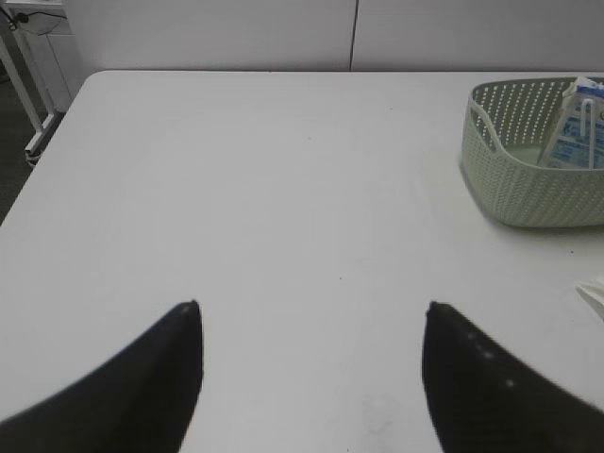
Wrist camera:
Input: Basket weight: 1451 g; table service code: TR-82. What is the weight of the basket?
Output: The basket weighs 1451 g.
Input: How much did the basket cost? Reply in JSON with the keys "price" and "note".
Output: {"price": null, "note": "The photo doesn't show what the basket cost."}
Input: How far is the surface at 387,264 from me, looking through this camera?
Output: approximately 17.3 inches
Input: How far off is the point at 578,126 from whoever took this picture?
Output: approximately 18.3 inches
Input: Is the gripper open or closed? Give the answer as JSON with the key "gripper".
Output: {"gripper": "open"}
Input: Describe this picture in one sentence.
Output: A mostly bare white tabletop is seen from above, with a grey-green basket holding a clear and blue plastic package at the upper right and two dark, blurry gripper fingers at the bottom.
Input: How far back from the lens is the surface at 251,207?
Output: approximately 19.5 inches
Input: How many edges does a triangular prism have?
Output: A triangular prism has nine edges.
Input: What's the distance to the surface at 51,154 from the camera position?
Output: approximately 22.1 inches
